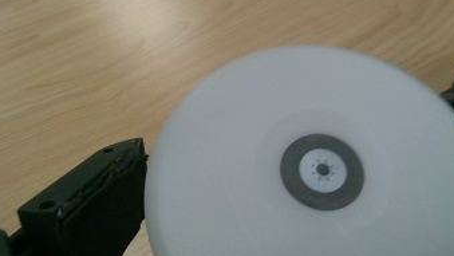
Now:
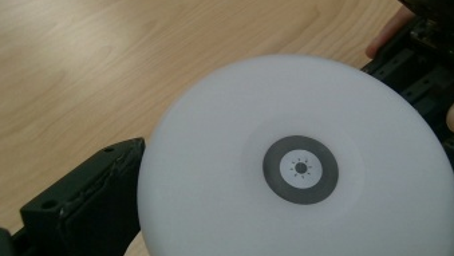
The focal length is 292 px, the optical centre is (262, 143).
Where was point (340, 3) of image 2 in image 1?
[425, 4]
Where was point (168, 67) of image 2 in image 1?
[239, 49]
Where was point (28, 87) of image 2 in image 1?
[110, 51]
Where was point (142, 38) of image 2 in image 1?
[218, 17]
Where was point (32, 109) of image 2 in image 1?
[111, 71]
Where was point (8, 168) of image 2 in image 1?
[85, 122]
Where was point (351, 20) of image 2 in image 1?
[435, 24]
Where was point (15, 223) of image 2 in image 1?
hidden
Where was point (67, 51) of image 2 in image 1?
[147, 22]
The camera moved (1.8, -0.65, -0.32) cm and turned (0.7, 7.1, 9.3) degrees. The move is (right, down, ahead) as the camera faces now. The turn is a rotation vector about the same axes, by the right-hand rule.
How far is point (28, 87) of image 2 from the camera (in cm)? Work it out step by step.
Same point in image 1: (110, 51)
Lens distortion: small
Corrected for the turn = (110, 51) rotated by (-0.7, -7.1, -9.3) degrees = (47, 78)
Parallax in x = 47 - 28 = 19 px
Pixels from centre = 47 - 262 = -215 px
Depth = (focal length * move right - pixels from centre * move ahead) / parallax = (292 * 1.8 - (-215) * (-0.32)) / 19 = (525.6 - 68.8) / 19 = 456.8 / 19 = 24.0 cm
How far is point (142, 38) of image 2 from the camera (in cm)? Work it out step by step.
Same point in image 1: (218, 17)
Lens distortion: small
Corrected for the turn = (218, 17) rotated by (-0.7, -7.1, -9.3) degrees = (160, 29)
Parallax in x = 160 - 142 = 18 px
Pixels from centre = 160 - 262 = -102 px
Depth = (focal length * move right - pixels from centre * move ahead) / parallax = (292 * 1.8 - (-102) * (-0.32)) / 18 = (525.6 - 32.64) / 18 = 492.96 / 18 = 27.4 cm
